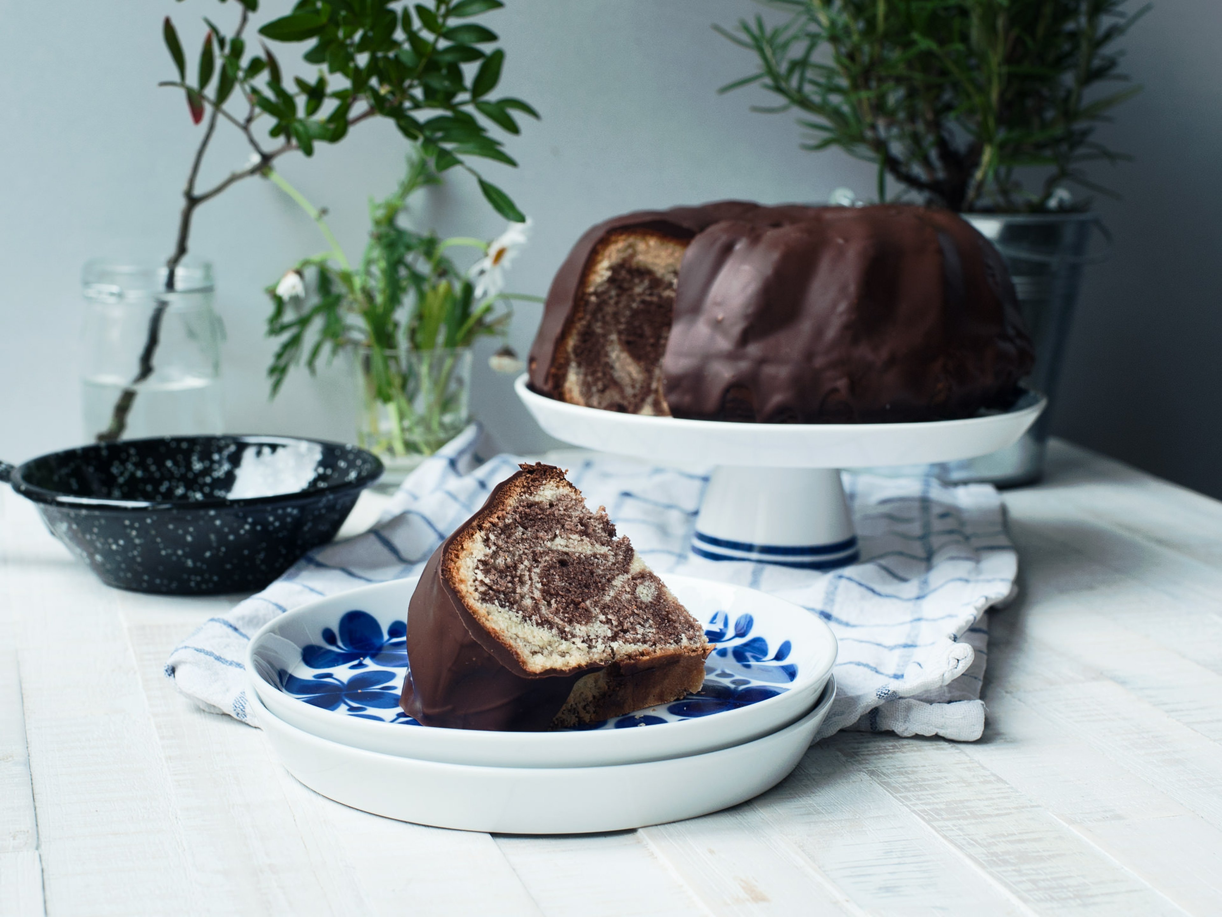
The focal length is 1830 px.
the chocolate glazed bundt cake at x=782, y=318 len - 20.7 cm.
object width the slice of marble cake at x=544, y=619 - 9.9 cm.
the white cake stand at x=779, y=470 size along longest axis - 21.1 cm.
sensor-to-white cake stand at x=779, y=470 distance - 83.4 cm.
the chocolate glazed bundt cake at x=782, y=318 vs the slice of marble cake at x=544, y=619 nearer - The slice of marble cake.
